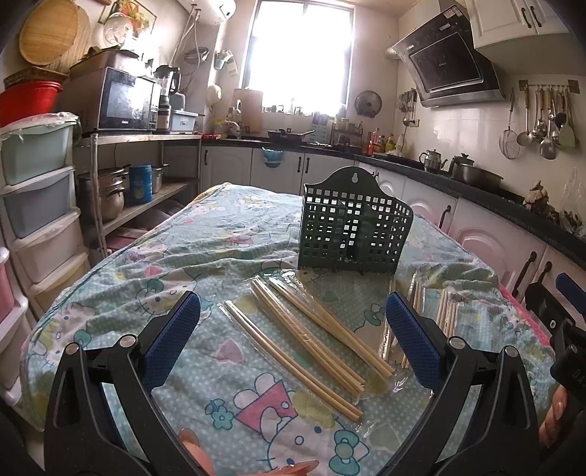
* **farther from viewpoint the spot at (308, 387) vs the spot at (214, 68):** The spot at (214, 68).
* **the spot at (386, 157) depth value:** 131 cm.
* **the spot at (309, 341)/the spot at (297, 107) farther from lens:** The spot at (297, 107).
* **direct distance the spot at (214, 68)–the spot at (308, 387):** 243 cm.
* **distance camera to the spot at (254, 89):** 194 cm.
